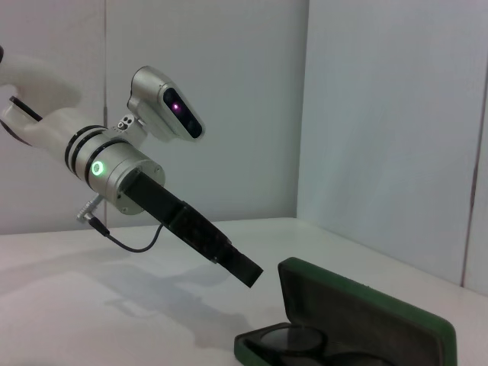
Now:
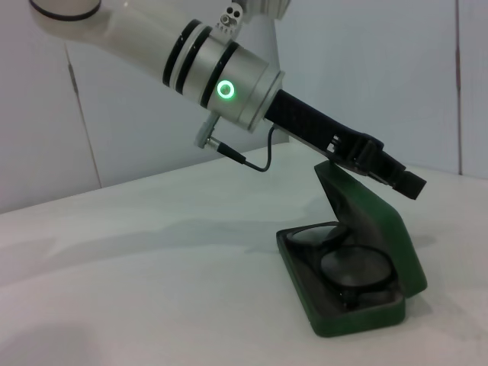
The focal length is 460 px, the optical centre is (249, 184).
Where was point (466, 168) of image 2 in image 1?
[469, 281]
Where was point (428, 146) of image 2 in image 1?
[433, 251]
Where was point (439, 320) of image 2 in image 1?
out of view
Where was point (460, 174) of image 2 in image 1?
[462, 286]
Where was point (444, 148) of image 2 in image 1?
[449, 257]
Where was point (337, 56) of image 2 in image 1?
[357, 147]
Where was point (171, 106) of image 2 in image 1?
[190, 162]
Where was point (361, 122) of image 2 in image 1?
[371, 214]
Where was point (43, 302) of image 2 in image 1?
[33, 337]
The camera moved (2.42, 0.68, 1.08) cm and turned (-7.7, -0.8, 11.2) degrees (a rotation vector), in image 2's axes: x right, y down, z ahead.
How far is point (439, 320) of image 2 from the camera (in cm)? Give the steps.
Match in image 1: out of view, so can't triangulate
Estimated depth ≈ 31.2 cm
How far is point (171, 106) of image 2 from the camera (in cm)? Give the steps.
Match in image 1: (190, 162)
Lens distortion: small
Without the rotation = (190, 162) rotated by (7.7, 0.8, -11.2) degrees = (186, 111)
Shift in x = 186 - 171 = 15 px
Pixels from centre = 186 - 249 = -63 px
Depth = (focal length · move right - pixels from centre · move ahead) / shift = (460 · 2.42 - (-63) · 1.08) / 15 = (1113.2 - (-68.04)) / 15 = 1181.24 / 15 = 78.7 cm
